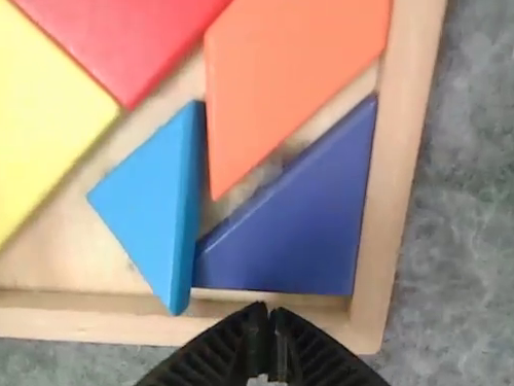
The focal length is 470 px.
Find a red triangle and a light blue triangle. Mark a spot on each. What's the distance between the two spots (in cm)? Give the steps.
Red triangle: at (119, 33), depth ~ 9.6 cm
Light blue triangle: at (160, 204), depth ~ 10.9 cm
Gap across the image ~ 3.4 cm
Depth gap = 10.9 - 9.6 = 1.3 cm
Distance = sqrt(gap across the image**2 + depth gap**2) = sqrt(3.4**2 + 1.3**2) = 3.6 cm
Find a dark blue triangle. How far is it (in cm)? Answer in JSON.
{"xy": [298, 230], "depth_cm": 11.8}
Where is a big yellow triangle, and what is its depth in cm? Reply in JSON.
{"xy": [15, 121], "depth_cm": 10.5}
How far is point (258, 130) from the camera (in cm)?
10.5
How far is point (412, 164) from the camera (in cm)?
10.7
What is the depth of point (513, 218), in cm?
12.0
